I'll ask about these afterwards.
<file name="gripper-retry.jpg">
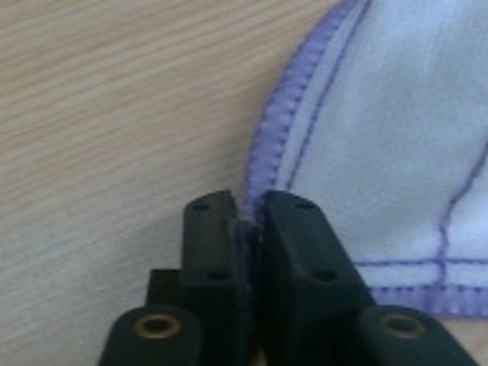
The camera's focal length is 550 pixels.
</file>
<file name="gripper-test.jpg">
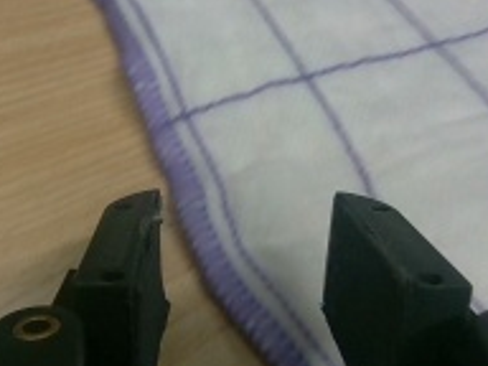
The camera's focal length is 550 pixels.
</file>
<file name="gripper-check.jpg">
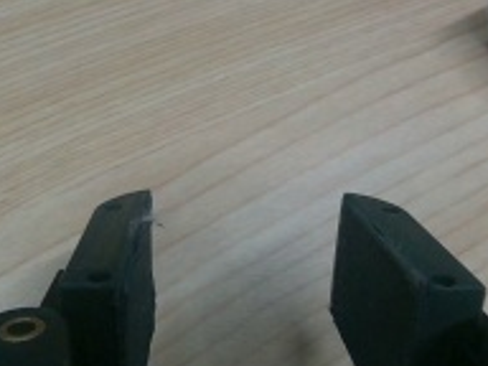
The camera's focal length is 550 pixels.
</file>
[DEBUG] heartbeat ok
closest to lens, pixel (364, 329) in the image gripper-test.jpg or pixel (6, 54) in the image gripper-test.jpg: Pixel (364, 329) in the image gripper-test.jpg.
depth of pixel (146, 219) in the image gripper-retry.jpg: 118 mm.
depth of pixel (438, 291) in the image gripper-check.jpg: 72 mm.
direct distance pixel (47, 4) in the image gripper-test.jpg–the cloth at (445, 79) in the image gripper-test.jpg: 118 mm.
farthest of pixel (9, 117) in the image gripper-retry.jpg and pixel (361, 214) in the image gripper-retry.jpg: Pixel (9, 117) in the image gripper-retry.jpg.
